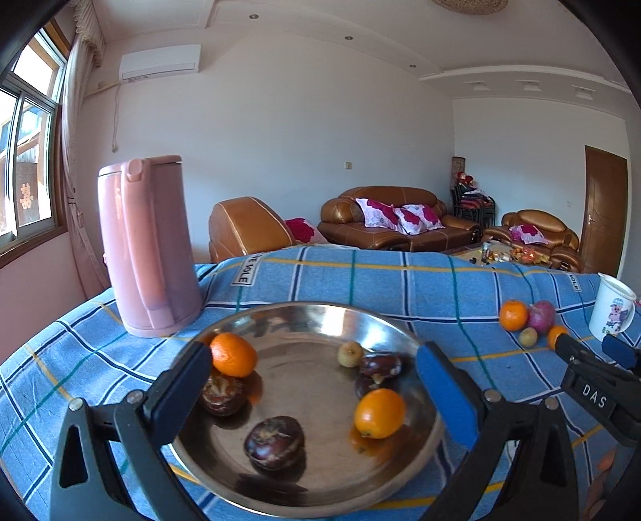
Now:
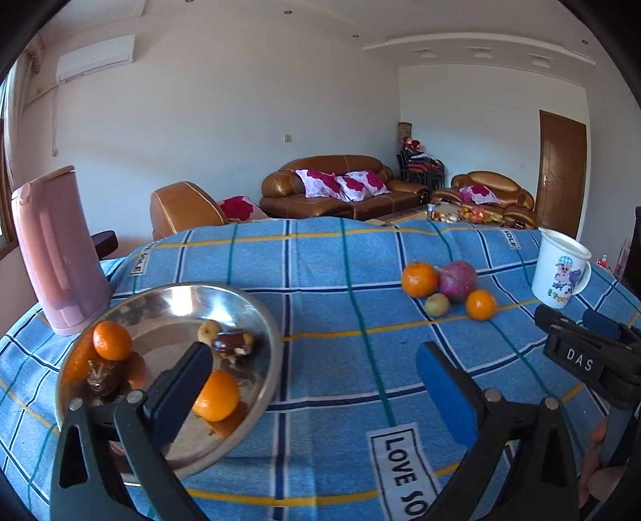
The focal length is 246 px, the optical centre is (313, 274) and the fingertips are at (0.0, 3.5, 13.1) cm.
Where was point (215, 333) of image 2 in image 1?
[360, 354]
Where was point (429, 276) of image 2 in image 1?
[523, 312]
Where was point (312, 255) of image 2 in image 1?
[428, 288]
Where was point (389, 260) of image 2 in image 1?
[488, 297]
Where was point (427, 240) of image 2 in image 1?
[515, 281]
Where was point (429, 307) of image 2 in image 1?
[523, 338]
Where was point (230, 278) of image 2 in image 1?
[352, 302]
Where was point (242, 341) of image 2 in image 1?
[395, 364]
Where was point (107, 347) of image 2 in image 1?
[235, 362]
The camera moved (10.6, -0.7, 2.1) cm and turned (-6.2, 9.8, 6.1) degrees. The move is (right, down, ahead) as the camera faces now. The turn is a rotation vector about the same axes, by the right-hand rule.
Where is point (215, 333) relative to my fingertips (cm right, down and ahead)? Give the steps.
Match in image 1: (360, 354)
Lens distortion: too large to triangulate
Depth by eye ≈ 21.5 cm
Right of the camera ≈ -9.3 cm
Down from the camera ≈ 5.6 cm
From the fingertips = (right, down, depth) - fingertips = (-9.3, 5.6, 21.5) - (0.0, 3.5, 13.1) = (-9.3, 2.1, 8.4) cm
Between the fingers? no
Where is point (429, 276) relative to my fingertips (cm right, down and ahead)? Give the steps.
Match in image 1: (523, 312)
Lens distortion: too large to triangulate
Depth by eye ≈ 26.6 cm
Right of the camera ≈ 13.7 cm
Down from the camera ≈ 0.3 cm
From the fingertips = (right, down, depth) - fingertips = (13.7, 0.3, 26.6) - (0.0, 3.5, 13.1) = (13.7, -3.2, 13.5) cm
Between the fingers? no
